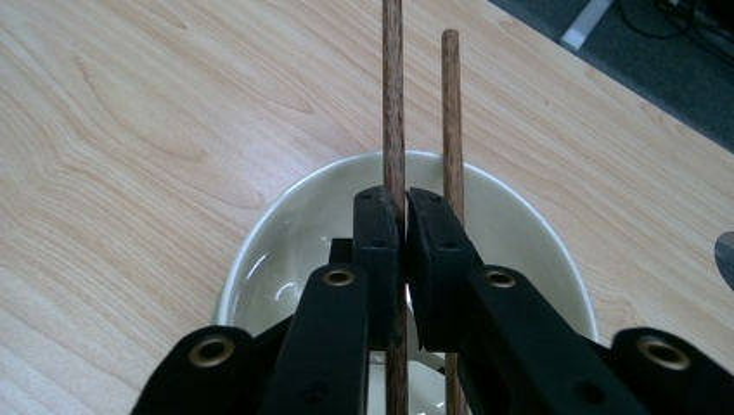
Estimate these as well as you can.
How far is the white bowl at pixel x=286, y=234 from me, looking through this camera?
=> 13.6 centimetres or so.
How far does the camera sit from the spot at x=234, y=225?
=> It's 18.9 centimetres away.
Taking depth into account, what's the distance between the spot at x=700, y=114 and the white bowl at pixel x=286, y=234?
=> They're about 161.2 centimetres apart.
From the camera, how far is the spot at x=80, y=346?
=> 15.8 centimetres, roughly.
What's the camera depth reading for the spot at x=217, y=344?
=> Maybe 6.1 centimetres.
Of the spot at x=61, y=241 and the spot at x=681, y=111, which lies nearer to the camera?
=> I'd say the spot at x=61, y=241.
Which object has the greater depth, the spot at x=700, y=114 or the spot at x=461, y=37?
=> The spot at x=700, y=114, I'd say.
